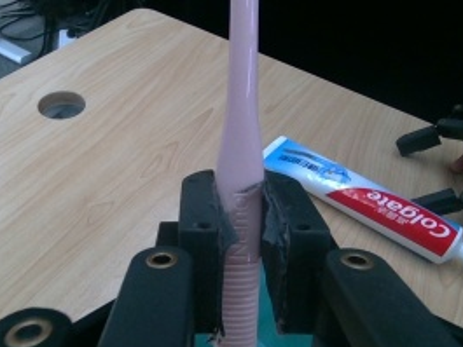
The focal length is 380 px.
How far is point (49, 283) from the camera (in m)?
0.28
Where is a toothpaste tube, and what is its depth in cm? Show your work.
Location: (367, 204)
Edges: (364, 223), (382, 188)
Span in pixels = √((382 − 364)² + (223 − 188)²) = 39 px
Real span ≈ 3.6 cm
Distance from the camera = focal length × real span ÷ span in pixels = 380 × 3.6 ÷ 39 = 35.1 cm
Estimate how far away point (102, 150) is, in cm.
37.1
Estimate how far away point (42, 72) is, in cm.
43.9
